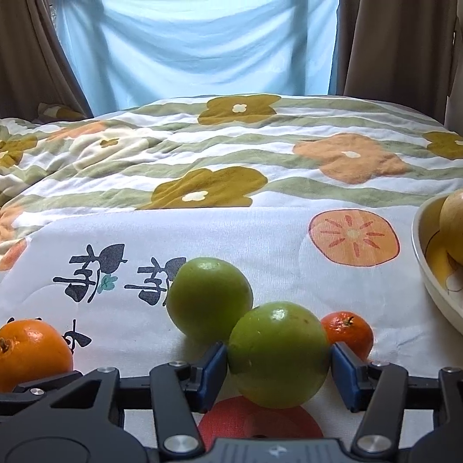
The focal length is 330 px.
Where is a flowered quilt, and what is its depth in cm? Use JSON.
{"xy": [184, 146], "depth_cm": 86.1}
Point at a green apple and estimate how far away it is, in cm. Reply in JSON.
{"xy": [279, 355], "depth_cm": 12.8}
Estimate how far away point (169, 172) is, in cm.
75.4
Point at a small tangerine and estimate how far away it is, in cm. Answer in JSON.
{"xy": [349, 333], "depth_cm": 18.5}
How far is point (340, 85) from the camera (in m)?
1.288
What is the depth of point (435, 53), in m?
1.062
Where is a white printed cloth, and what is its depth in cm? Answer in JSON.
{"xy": [281, 247], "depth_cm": 27.7}
